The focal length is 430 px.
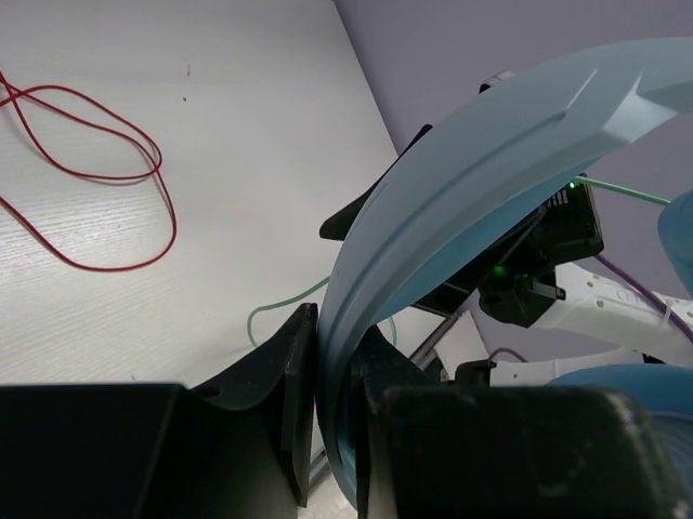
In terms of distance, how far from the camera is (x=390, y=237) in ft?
0.292

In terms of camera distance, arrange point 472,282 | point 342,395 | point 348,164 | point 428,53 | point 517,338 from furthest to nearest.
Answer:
1. point 517,338
2. point 428,53
3. point 348,164
4. point 472,282
5. point 342,395

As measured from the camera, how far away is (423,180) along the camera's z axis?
88mm

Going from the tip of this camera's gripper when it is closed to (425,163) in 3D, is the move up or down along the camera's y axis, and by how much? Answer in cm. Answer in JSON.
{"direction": "up", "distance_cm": 3.8}

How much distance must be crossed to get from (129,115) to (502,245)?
1.357ft

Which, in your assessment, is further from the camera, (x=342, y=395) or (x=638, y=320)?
(x=638, y=320)

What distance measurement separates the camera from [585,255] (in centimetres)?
36.5

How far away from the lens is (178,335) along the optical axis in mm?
434

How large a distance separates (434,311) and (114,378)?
0.956 feet

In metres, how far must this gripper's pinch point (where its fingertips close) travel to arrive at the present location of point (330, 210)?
0.542

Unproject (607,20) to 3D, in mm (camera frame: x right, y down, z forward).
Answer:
(410, -390, 665)

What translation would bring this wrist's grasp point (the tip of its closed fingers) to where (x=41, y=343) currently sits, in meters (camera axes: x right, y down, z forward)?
(-0.247, 0.048, 0.195)

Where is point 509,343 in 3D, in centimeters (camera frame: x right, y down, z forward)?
(34.9, 17.0, 92.1)

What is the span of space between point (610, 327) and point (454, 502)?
1.539 ft

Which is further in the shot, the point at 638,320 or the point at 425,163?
the point at 638,320

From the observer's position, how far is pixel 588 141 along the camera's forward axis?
7.3 centimetres

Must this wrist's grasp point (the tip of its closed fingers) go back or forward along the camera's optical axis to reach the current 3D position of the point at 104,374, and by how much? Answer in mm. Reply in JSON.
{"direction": "forward", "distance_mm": 223}

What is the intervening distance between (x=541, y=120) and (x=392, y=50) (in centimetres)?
89.3

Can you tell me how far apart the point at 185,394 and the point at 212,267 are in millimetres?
470

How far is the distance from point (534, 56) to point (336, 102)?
35.7 centimetres

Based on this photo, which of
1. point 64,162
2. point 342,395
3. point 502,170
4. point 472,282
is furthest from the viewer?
point 64,162

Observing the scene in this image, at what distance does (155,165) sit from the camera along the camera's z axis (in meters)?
0.462

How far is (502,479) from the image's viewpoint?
3.0cm

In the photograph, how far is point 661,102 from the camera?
75 mm

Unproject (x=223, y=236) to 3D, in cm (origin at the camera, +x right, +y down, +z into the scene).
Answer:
(-15.2, -3.5, 51.0)

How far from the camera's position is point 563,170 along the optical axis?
0.077 meters

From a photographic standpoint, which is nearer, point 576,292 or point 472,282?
point 472,282
